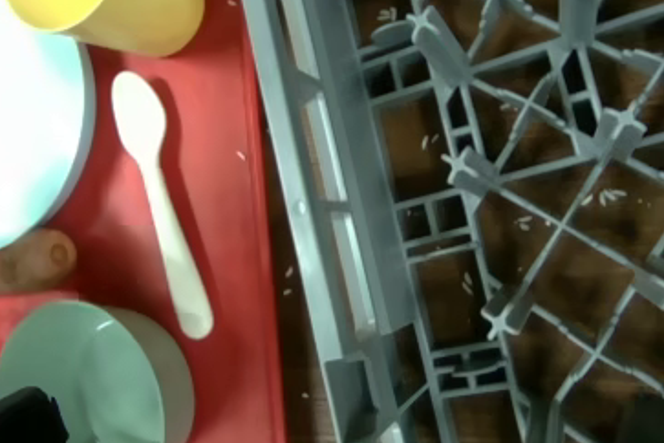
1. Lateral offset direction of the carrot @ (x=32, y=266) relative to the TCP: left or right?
left
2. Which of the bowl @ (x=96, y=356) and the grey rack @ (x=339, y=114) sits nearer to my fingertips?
the grey rack
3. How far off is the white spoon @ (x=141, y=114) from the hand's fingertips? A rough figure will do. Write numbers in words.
twenty-nine centimetres
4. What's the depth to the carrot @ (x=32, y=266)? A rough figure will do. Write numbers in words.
thirty-four centimetres
